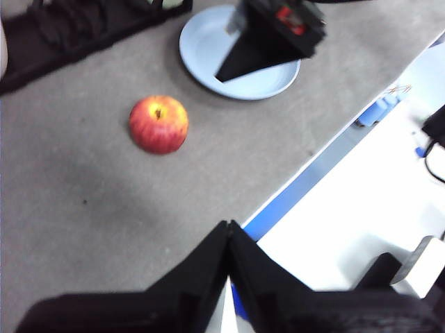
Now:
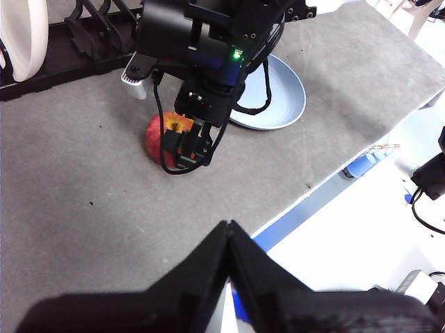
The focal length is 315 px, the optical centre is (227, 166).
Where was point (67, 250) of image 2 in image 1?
[67, 253]
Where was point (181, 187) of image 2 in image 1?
[175, 173]
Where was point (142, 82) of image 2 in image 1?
moved
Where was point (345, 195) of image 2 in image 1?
[351, 157]
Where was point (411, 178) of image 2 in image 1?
[422, 129]
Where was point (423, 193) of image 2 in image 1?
[435, 144]
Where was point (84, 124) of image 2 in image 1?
[66, 120]
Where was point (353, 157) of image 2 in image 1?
[357, 115]
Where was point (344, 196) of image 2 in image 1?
[349, 159]
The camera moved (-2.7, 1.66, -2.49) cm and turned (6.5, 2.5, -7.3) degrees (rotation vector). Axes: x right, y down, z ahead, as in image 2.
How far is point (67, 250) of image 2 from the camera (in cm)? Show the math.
In image 1: (67, 253)
Lens distortion: small
With the camera's turn undone = (67, 253) rotated by (-6.5, -2.5, 7.3) degrees = (30, 272)
Parallax in x = 30 - 67 = -37 px
Pixels from centre = 30 - 227 = -197 px
Depth = (focal length * move right - pixels from centre * move ahead) / parallax = (315 * (-2.7) - (-197) * (-2.49)) / (-37) = (-850.5 - 490.53) / (-37) = -1341.03 / (-37) = 36.2 cm
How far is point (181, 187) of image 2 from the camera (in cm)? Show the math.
In image 1: (175, 173)
Lens distortion: small
With the camera's turn undone = (175, 173) rotated by (-6.5, -2.5, 7.3) degrees = (158, 201)
Parallax in x = 158 - 181 = -23 px
Pixels from centre = 158 - 227 = -69 px
Depth = (focal length * move right - pixels from centre * move ahead) / parallax = (315 * (-2.7) - (-69) * (-2.49)) / (-23) = (-850.5 - 171.81) / (-23) = -1022.31 / (-23) = 44.4 cm
